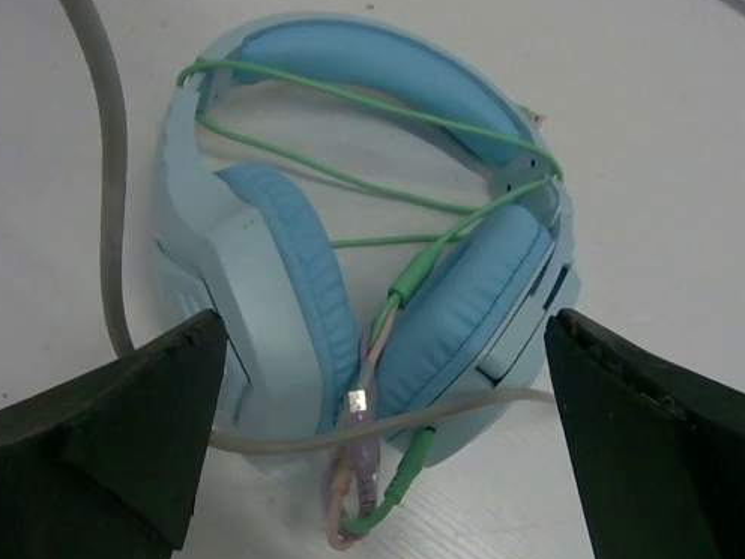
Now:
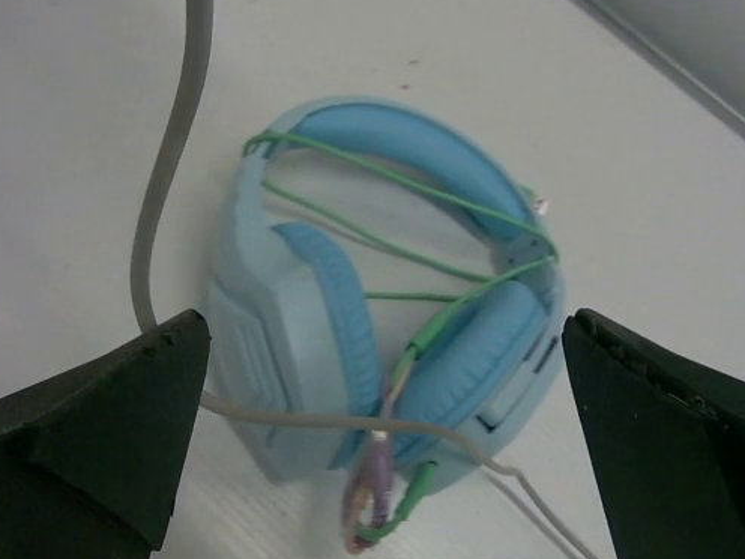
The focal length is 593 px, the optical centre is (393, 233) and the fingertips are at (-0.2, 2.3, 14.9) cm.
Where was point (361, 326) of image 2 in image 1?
[326, 275]
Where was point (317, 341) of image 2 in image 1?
[273, 299]
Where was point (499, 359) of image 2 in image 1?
[498, 297]
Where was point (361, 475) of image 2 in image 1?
[341, 455]
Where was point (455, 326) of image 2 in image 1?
[444, 265]
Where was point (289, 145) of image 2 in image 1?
[232, 75]
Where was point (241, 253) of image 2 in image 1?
[175, 205]
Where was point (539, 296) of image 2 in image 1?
[543, 219]
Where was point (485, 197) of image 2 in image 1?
[473, 117]
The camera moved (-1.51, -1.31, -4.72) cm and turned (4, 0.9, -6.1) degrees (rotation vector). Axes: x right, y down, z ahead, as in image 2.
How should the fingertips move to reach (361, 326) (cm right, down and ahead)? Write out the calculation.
In image 1: (326, 275)
Lens distortion: small
Corrected for the turn = (326, 275) rotated by (-4, -0.9, 6.1) degrees = (310, 309)
Shift in x = 310 - 361 = -51 px
Pixels from centre = 310 - 393 = -83 px
Depth = (focal length * move right - pixels from centre * move ahead) / shift = (593 * (-1.51) - (-83) * (-4.72)) / (-51) = (-895.43 - 391.76) / (-51) = -1287.19 / (-51) = 25.2 cm
Right of the camera = (x - centre x) * depth / focal length = (361 - 393) * 25.2 / 593 = -1.4 cm
Down from the camera = (y - centre y) * depth / focal length = (326 - 233) * 25.2 / 593 = 4.0 cm
Offset = (right, down, depth) - fingertips = (-1.4, 4.0, 25.2) - (-0.2, 2.3, 14.9) = (-1.2, 1.7, 10.3) cm
Is that point where the fingertips would close? no
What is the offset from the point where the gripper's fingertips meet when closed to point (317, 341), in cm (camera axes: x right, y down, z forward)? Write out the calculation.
In image 1: (273, 299)
Lens distortion: small
Corrected for the turn = (273, 299) rotated by (-4, -0.9, 6.1) degrees = (253, 328)
Shift in x = 253 - 317 = -64 px
Pixels from centre = 253 - 393 = -140 px
Depth = (focal length * move right - pixels from centre * move ahead) / shift = (593 * (-1.51) - (-140) * (-4.72)) / (-64) = (-895.43 - 660.8) / (-64) = -1556.23 / (-64) = 24.3 cm
Right of the camera = (x - centre x) * depth / focal length = (317 - 393) * 24.3 / 593 = -3.1 cm
Down from the camera = (y - centre y) * depth / focal length = (341 - 233) * 24.3 / 593 = 4.4 cm
Offset = (right, down, depth) - fingertips = (-3.1, 4.4, 24.3) - (-0.2, 2.3, 14.9) = (-2.9, 2.1, 9.4) cm
Is that point where the fingertips would close? no
